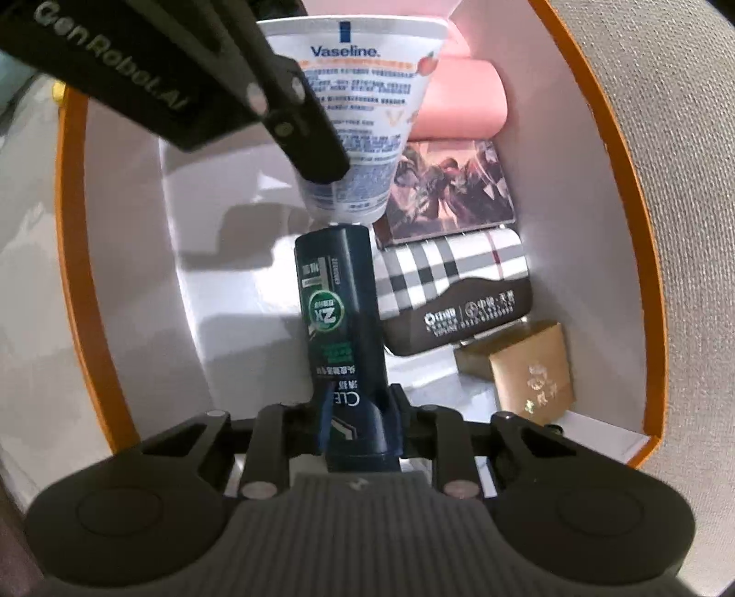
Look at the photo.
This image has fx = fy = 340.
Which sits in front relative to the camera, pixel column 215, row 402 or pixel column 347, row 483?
pixel column 347, row 483

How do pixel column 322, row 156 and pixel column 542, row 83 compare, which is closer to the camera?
pixel column 322, row 156

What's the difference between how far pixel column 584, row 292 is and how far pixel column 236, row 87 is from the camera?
about 4 inches

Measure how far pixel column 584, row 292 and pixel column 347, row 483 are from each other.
about 6 inches

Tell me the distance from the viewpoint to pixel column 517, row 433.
about 3 inches

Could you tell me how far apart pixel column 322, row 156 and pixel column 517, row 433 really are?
about 4 inches

